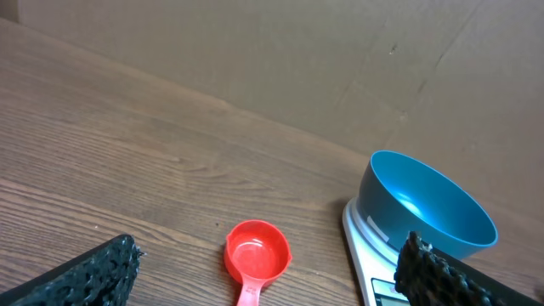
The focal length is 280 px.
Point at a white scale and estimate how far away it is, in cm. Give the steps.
Location: (375, 255)
Opposite edges: (353, 259), (392, 248)
Span in the image = √((392 − 353)² + (259 − 248)²) = 41 px
Real span ≈ 5.0 cm
Depth = focal length × real span ÷ span in the image = 280 × 5.0 ÷ 41 = 34.1 cm
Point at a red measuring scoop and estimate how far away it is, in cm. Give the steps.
Location: (257, 253)
Opposite edges: (228, 270), (290, 251)
Span in the image = √((290 − 228)² + (270 − 251)²) = 65 px
Real span ≈ 6.4 cm
Depth = focal length × real span ÷ span in the image = 280 × 6.4 ÷ 65 = 27.6 cm
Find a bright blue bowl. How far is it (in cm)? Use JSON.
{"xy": [412, 200], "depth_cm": 42.5}
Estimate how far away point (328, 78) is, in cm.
57.6
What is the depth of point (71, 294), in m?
0.065
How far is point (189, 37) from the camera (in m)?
0.545
